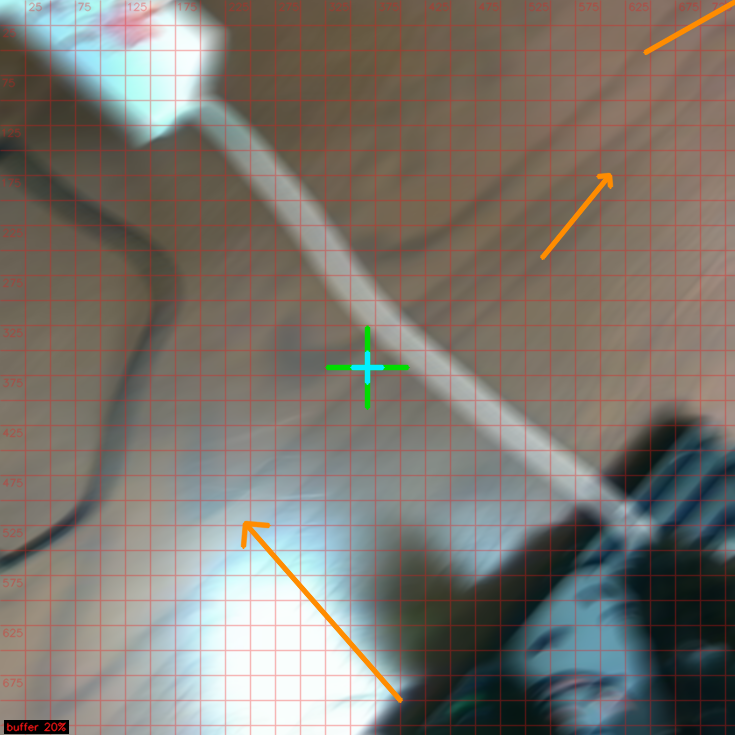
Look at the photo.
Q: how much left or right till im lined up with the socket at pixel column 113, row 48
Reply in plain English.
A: Measured left/right from the fingertips, the socket at pixel column 113, row 48 sits 0.087 m left.
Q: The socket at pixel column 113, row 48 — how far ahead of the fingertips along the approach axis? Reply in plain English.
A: Counting only the direction the gripper points, the socket at pixel column 113, row 48 is ahead of the jaw tips by 0.301 m.
